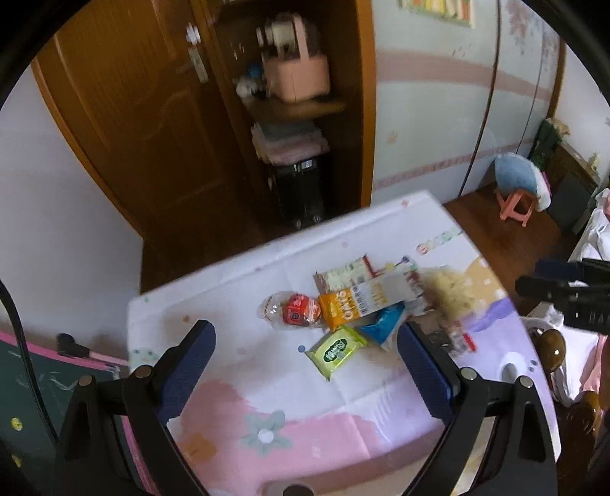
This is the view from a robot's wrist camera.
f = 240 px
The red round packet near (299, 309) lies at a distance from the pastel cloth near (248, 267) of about 13.1 cm.
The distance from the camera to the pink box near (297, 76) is 58.3 cm.
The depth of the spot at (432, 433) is 21.0 cm.
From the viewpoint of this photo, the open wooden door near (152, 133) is 89.2 cm away.
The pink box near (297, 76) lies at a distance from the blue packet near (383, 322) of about 73.6 cm.
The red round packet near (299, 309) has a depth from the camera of 30.7 cm.
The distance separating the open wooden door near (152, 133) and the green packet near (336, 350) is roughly 127.0 cm.
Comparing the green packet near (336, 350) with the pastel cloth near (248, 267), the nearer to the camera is the green packet.
